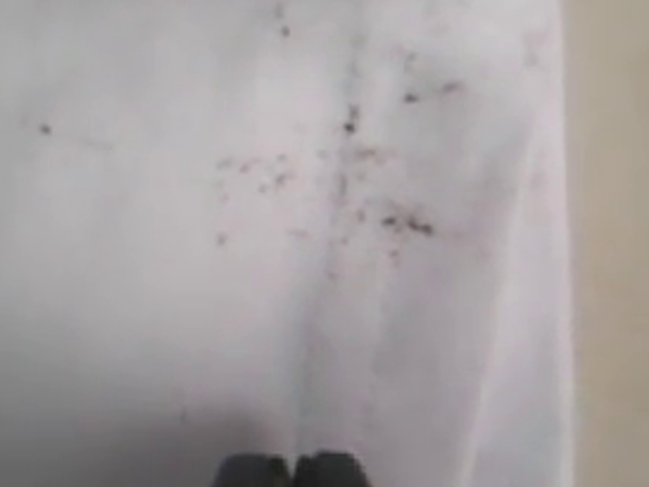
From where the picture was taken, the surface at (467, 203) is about 5.0 in away.
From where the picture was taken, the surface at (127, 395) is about 5.1 in away.
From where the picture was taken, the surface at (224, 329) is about 5.1 in away.
